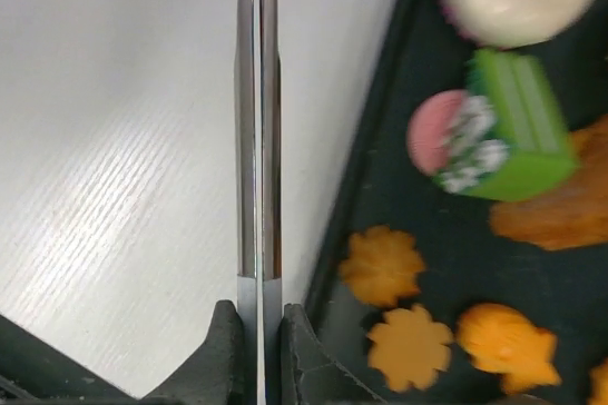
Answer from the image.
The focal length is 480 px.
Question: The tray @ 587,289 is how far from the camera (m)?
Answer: Its depth is about 0.263 m.

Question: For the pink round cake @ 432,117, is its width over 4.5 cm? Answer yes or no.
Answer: no

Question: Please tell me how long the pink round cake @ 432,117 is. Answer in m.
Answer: It's 0.040 m long.

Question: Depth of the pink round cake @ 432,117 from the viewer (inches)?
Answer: That's 9.4 in.

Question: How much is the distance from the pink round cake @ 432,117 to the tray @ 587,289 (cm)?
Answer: 13.1 cm

